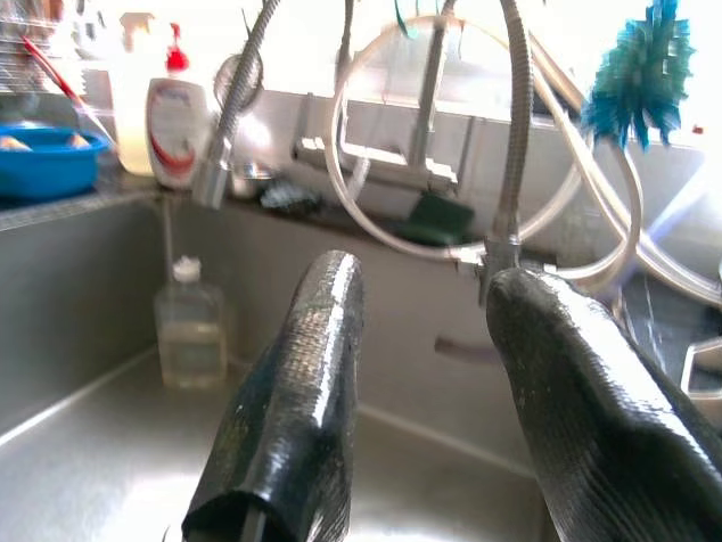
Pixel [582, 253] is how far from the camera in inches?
17.6 inches
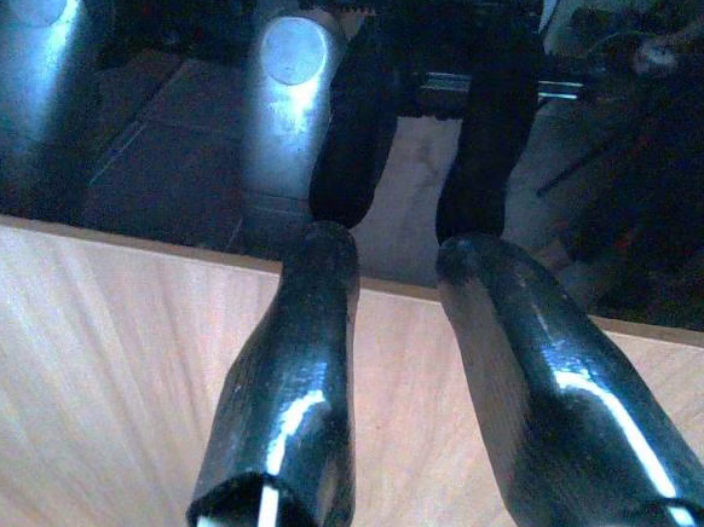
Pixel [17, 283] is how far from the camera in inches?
6.7 inches
